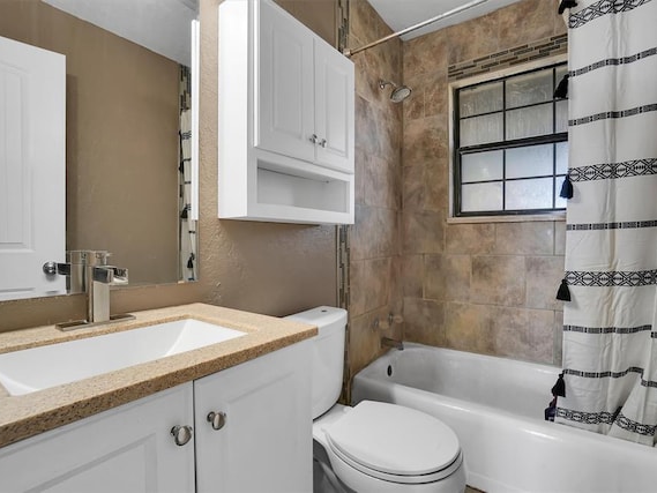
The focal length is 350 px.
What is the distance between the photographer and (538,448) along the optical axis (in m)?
1.40

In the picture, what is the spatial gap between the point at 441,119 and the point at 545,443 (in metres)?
2.00

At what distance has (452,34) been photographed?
2379mm

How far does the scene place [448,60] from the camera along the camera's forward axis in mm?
2405

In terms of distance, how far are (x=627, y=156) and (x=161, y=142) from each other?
1.73 meters

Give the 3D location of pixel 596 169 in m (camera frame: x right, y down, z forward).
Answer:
(1.08, -0.31, 1.39)

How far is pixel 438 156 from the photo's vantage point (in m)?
2.46

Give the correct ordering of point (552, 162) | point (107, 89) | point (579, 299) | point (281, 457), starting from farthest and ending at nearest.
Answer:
point (552, 162), point (579, 299), point (107, 89), point (281, 457)

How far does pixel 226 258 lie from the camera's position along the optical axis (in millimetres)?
1336

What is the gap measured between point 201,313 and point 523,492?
4.94ft

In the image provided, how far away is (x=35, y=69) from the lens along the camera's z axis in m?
0.88

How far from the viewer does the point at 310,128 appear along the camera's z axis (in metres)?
1.42

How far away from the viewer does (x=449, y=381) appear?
233 cm

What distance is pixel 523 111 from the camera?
2.27 metres

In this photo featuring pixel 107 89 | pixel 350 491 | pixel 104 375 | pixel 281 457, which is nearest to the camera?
pixel 104 375

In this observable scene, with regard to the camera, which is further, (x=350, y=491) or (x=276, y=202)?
(x=276, y=202)

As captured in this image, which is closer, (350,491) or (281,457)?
(281,457)

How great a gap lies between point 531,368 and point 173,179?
7.20 feet

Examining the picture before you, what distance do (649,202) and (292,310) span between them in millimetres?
1517

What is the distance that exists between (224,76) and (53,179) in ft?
2.21

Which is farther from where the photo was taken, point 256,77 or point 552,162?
point 552,162

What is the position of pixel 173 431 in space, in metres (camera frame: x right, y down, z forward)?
(-0.27, 0.33, 0.61)

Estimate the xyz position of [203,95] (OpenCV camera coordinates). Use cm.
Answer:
(-45, -55, 125)
